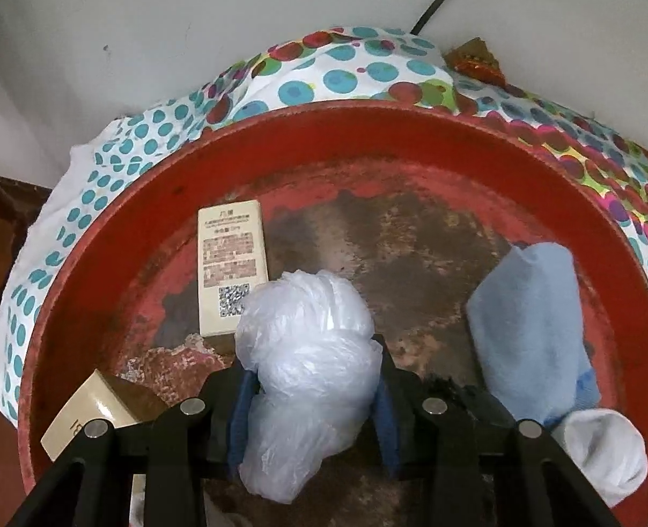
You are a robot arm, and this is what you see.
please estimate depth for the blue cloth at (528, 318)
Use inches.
The camera is 4.5 in from the blue cloth at (528, 318).

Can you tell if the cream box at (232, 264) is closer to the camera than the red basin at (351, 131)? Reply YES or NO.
YES

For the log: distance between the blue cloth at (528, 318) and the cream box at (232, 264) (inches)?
I'd say 4.9 in.

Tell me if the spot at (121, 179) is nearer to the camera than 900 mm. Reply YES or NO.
YES

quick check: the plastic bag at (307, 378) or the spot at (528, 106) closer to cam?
Should be the plastic bag at (307, 378).

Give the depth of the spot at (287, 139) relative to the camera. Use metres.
0.176 m or so.

